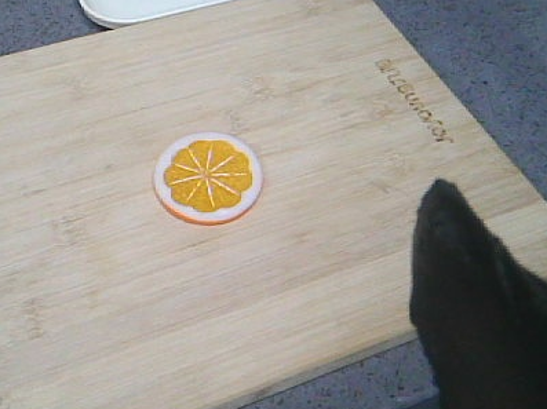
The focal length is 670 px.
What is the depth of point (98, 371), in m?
0.29
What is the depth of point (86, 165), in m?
0.36
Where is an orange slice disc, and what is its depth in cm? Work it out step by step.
Location: (207, 174)
Edge pixels: (155, 178), (262, 178)
Apparent size = 262 − 155 = 107 px
Physical size ≈ 5.6 cm
Depth = focal length × physical size ÷ apparent size = 670 × 5.6 ÷ 107 = 35.1 cm
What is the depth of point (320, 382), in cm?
29.5
